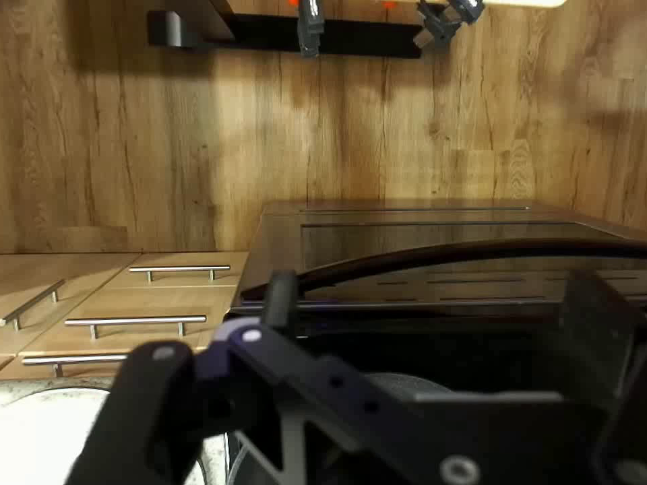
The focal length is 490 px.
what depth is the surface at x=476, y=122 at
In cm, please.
About 133.9 cm.

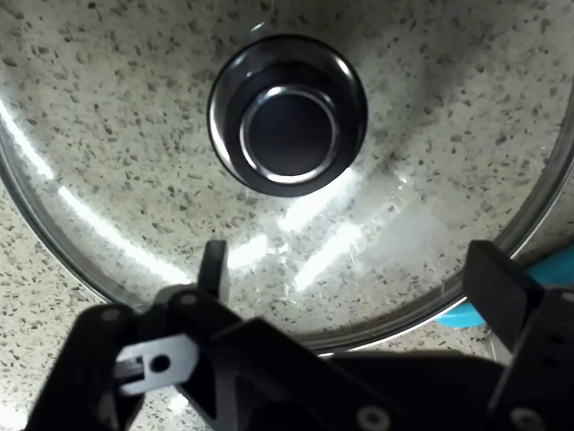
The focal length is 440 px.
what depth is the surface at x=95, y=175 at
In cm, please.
About 20.8 cm.

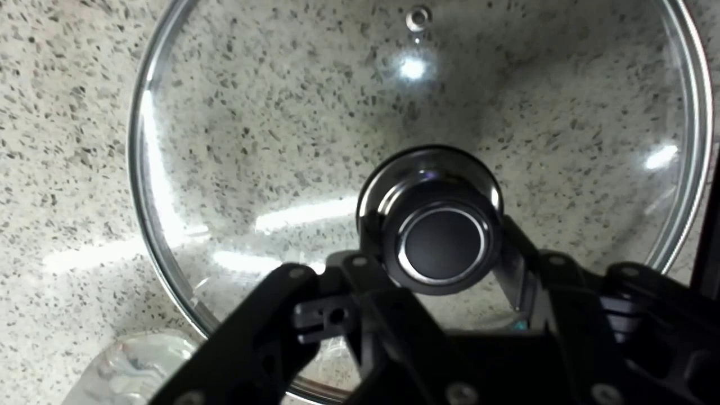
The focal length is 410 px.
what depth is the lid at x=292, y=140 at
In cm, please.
About 20.7 cm.

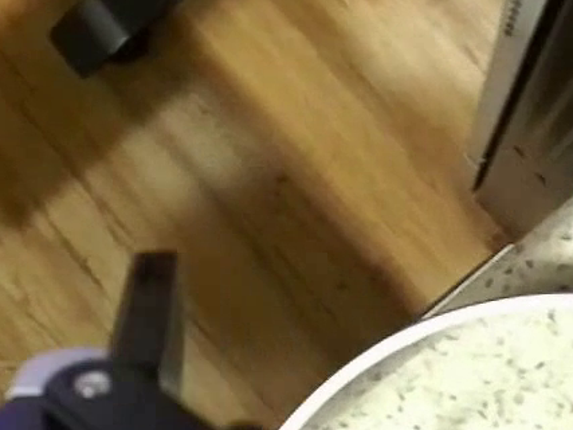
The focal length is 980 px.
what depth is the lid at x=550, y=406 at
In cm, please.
About 34.7 cm.

